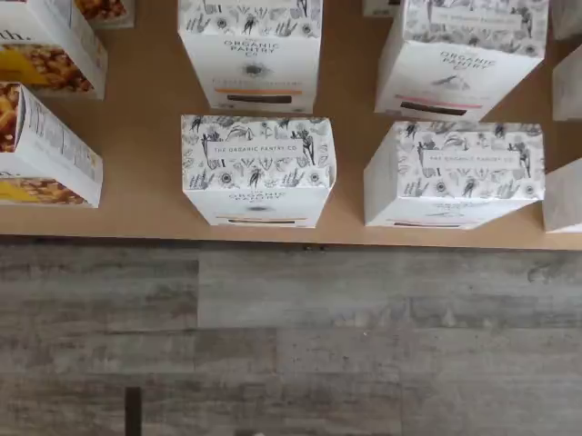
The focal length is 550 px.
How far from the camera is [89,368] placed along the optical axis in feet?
2.157

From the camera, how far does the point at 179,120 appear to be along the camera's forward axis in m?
0.634

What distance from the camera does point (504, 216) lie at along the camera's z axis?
0.629 m

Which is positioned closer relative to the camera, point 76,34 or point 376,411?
point 76,34

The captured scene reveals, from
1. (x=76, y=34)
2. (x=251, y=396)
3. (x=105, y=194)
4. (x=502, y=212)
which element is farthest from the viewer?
(x=251, y=396)

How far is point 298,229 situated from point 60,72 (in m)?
0.295

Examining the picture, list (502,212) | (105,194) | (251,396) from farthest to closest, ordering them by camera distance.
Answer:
(251,396) → (105,194) → (502,212)

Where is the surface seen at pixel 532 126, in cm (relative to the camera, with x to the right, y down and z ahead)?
(19.1, -8.3, 45.1)

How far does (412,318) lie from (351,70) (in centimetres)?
31.0

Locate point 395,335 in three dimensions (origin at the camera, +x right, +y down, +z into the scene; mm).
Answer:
(118, 132, 674)

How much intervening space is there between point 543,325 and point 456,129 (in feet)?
1.147

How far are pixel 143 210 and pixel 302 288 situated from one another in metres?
0.213

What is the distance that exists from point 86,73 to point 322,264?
13.57 inches

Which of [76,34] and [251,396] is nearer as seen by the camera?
[76,34]

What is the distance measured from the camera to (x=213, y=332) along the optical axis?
0.669 meters

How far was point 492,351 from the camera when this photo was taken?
0.673 metres

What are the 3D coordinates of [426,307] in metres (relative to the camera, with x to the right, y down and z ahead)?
(0.159, 0.099, 0.681)

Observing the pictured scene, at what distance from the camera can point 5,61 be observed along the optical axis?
1.760 ft

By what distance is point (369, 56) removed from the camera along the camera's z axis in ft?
2.151

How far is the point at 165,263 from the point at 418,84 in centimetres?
36.7

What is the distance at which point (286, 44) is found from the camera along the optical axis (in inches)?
18.75

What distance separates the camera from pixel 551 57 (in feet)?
2.174

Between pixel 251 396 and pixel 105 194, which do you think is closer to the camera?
pixel 105 194
